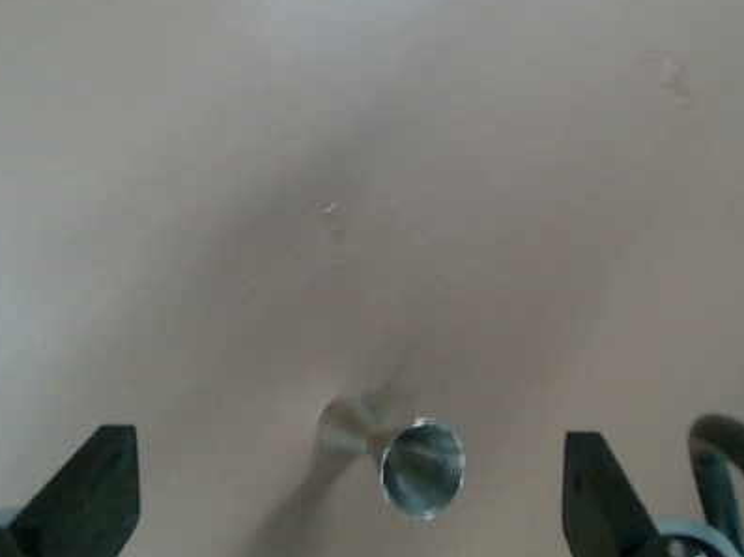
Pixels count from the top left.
Operator: For the metal jigger, give the up-or-down offset from the gripper's boresight in the wrist image. In m, please. No need to be exact.
Robot: Should be 0.11 metres down.
Operator: How far ahead, along the approach direction, is the metal jigger from the gripper fingers? In m, please. No need to be exact.
Robot: 0.21 metres forward.
Operator: What side-to-side motion aligns the claw with the metal jigger? In m, please. No need to be exact.
Robot: Best guess: 0.02 metres right.
